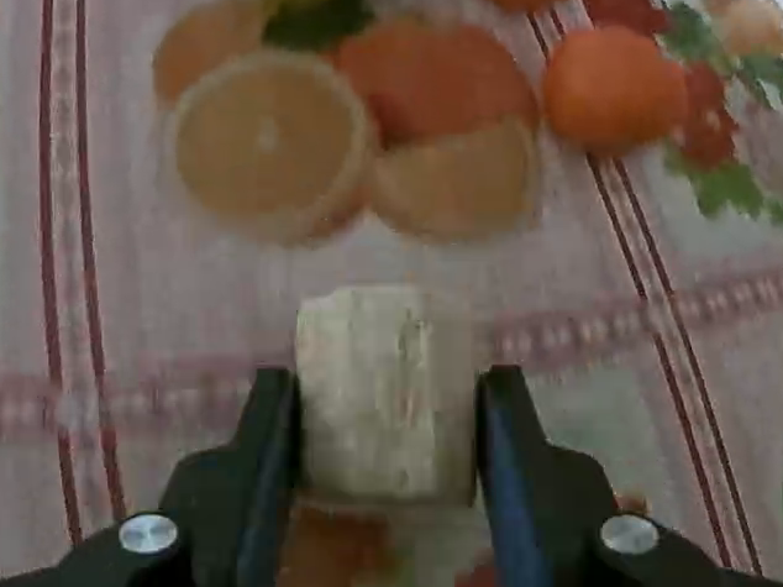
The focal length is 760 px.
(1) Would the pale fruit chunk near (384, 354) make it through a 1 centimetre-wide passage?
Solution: no
